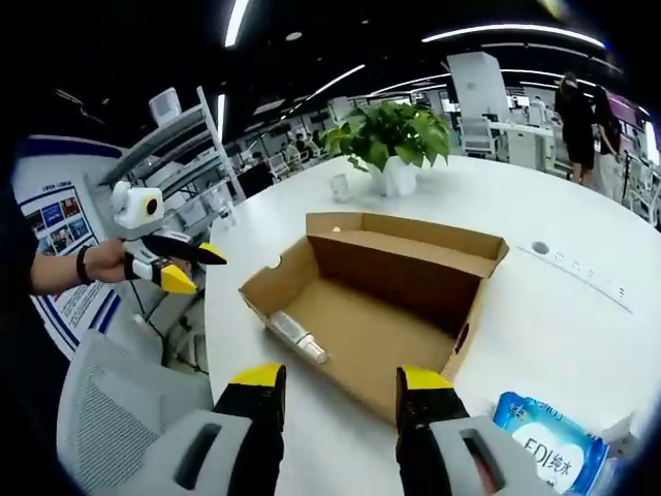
proximity winner point (x=326, y=398) vs the potted green plant at (x=388, y=144): point (x=326, y=398)
the open brown cardboard shoe box at (x=378, y=300) z distance from camera: 325 mm
the small white cup at (x=339, y=188)/point (x=197, y=316) farther from lens: point (x=197, y=316)
extra camera distance point (x=308, y=93) compared to point (x=318, y=403): 4089 mm
farther item, point (x=261, y=374) vs point (x=294, y=186): point (x=294, y=186)
